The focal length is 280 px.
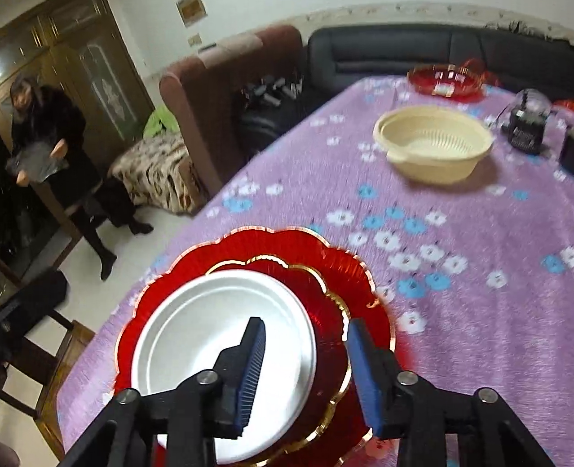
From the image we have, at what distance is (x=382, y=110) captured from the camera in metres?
0.446

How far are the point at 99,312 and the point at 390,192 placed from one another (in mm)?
1883

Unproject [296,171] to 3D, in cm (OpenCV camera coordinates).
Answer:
(1.2, -8.0, 35.1)

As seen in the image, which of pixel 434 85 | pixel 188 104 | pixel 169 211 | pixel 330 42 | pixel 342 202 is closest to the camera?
pixel 342 202

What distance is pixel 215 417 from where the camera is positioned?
0.062 metres

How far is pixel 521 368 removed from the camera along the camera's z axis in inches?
4.83

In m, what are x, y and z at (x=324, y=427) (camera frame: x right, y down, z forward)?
(0.019, 0.106, 0.124)

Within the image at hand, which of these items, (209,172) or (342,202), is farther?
(209,172)

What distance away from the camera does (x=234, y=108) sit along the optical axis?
1283mm

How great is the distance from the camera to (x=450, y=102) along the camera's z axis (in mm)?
414

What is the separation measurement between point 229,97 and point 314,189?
115.4cm

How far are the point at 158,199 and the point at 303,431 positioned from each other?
2.046m

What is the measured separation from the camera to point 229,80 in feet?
3.921

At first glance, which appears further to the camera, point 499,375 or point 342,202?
point 342,202

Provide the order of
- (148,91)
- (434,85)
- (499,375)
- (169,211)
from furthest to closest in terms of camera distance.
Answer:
(148,91) → (169,211) → (434,85) → (499,375)

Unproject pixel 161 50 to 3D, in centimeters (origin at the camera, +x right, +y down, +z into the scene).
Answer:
(-131.5, -190.6, 217.1)

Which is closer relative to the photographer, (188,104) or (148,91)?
(188,104)

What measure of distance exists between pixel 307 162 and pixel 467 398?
33.8 cm

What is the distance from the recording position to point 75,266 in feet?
6.545

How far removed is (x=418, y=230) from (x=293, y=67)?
5.391 feet

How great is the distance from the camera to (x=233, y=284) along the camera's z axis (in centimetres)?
19.4

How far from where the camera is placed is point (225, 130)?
1.299m

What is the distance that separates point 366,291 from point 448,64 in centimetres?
139.9
